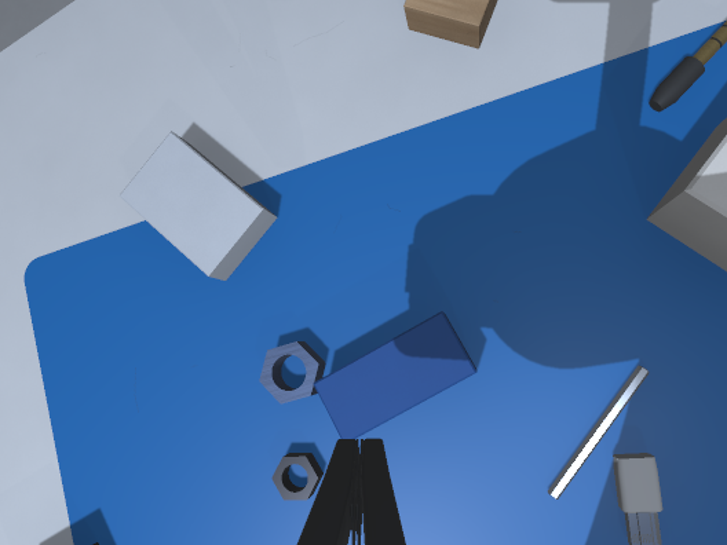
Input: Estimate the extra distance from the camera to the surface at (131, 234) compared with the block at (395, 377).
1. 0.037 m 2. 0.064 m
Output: 2
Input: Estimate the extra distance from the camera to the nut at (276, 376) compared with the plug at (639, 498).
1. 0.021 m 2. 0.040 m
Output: 2
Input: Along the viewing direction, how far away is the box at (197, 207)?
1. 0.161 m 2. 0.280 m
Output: 2
